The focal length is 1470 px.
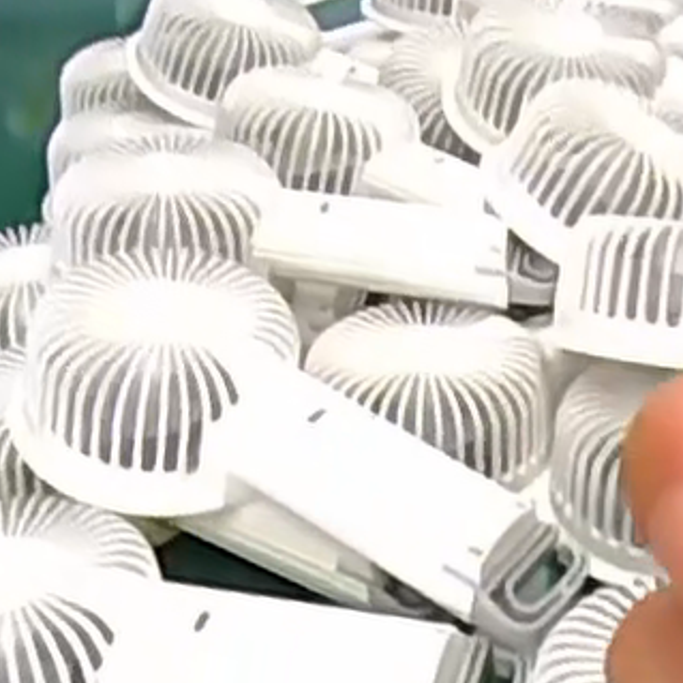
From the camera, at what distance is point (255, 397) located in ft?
1.380

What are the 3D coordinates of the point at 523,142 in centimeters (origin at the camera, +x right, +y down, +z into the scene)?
(6.3, -6.9, 50.6)

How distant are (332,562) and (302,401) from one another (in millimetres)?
46

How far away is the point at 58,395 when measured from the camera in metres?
0.426

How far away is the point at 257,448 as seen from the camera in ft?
1.370

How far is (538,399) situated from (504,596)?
92 millimetres

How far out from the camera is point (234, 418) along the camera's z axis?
1.375 feet

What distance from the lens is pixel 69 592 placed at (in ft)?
1.300

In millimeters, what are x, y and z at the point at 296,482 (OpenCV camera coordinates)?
(-12, 39, 415)

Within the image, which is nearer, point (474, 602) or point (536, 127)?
point (474, 602)

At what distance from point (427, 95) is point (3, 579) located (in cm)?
29.2

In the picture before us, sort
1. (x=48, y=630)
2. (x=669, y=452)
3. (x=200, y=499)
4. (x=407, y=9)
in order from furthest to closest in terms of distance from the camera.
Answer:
(x=407, y=9) → (x=200, y=499) → (x=48, y=630) → (x=669, y=452)

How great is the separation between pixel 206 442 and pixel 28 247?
0.554 feet

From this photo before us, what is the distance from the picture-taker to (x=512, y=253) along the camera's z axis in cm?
49.3

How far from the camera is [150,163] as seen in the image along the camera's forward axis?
51.6 cm

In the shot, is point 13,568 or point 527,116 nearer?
point 13,568

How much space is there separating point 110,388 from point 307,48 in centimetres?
27.3

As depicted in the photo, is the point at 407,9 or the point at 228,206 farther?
the point at 407,9

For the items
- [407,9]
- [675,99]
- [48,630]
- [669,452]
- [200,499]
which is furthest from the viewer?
[407,9]

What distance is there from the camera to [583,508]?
0.435 metres

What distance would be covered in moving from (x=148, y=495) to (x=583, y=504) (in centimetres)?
12.6

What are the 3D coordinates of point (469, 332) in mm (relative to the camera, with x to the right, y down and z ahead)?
(42, -3, 485)

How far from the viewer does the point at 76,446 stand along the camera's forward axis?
42.8cm
